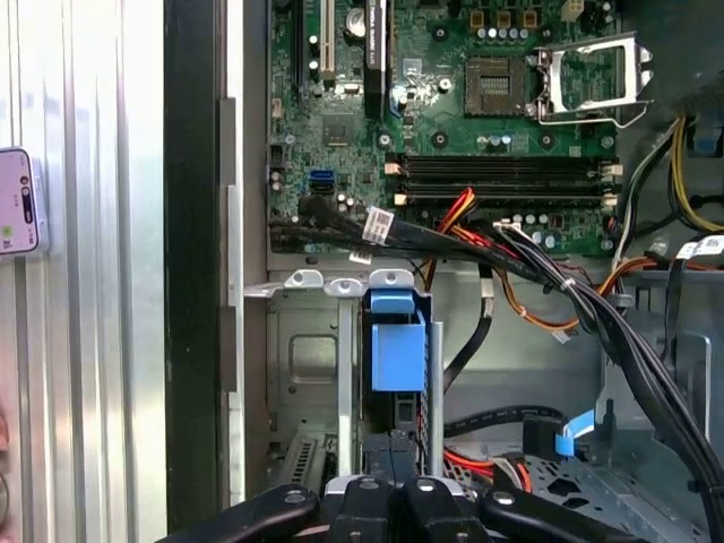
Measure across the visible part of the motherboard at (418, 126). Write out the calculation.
Real span: about 24.2 cm
Endpoints: (269, 126), (615, 128)
Span in the image = sqrt((615 - 269)^2 + (128 - 126)^2) = 346 px
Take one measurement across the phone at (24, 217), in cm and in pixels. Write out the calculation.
Real span: about 7.6 cm
Endpoints: (24, 149), (24, 255)
Span in the image = 255 - 149 = 106 px
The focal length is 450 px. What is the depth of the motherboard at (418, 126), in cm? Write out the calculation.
Depth = focal length * real span / span in the image = 450 * 24.2 / 346 = 31.5 cm
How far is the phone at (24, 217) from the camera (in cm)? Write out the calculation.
Depth = focal length * real span / span in the image = 450 * 7.6 / 106 = 32.3 cm
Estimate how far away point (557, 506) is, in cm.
10.4
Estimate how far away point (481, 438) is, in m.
0.336
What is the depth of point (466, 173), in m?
0.306
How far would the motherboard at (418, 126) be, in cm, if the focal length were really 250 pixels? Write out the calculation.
Depth = focal length * real span / span in the image = 250 * 24.2 / 346 = 17.5 cm
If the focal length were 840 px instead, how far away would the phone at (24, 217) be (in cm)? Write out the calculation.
Depth = focal length * real span / span in the image = 840 * 7.6 / 106 = 60.2 cm
